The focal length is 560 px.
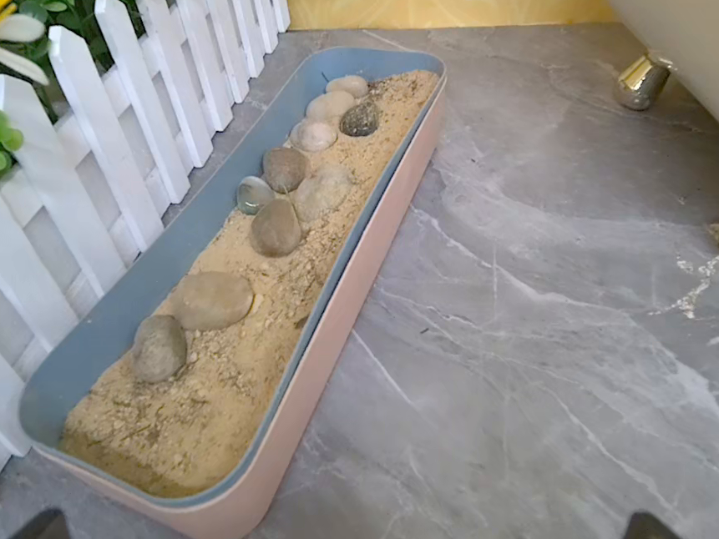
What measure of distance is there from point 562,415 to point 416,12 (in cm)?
36.7

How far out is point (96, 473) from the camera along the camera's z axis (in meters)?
0.17

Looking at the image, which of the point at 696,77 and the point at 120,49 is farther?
the point at 120,49

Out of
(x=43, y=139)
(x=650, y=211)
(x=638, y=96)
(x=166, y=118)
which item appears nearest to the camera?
(x=43, y=139)

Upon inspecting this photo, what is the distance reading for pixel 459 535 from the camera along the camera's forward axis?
197 mm

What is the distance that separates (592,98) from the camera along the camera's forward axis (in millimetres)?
359

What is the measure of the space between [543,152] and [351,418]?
0.19 metres

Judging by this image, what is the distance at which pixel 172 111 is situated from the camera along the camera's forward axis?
1.055 ft

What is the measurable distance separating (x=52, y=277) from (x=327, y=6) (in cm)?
35.2

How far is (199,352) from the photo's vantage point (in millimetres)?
223

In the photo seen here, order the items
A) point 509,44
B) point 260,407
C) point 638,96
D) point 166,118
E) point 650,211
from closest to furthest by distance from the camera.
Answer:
point 260,407
point 650,211
point 166,118
point 638,96
point 509,44

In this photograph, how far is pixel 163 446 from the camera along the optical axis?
192 millimetres

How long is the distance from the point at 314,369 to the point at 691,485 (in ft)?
0.44

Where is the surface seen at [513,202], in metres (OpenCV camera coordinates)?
(0.082, -0.035, 0.303)

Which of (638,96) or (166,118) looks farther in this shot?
(638,96)

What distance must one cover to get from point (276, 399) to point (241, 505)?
3.2 cm

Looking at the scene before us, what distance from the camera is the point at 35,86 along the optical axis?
0.735 feet

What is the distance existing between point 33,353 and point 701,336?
277 mm

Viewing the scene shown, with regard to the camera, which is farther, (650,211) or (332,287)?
(650,211)

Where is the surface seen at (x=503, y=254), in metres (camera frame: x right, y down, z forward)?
(0.070, -0.008, 0.278)

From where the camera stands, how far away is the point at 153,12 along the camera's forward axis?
28.6 cm

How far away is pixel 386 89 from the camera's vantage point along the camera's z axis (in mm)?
332

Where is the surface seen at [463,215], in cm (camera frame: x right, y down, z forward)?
(5.4, -2.8, 29.9)
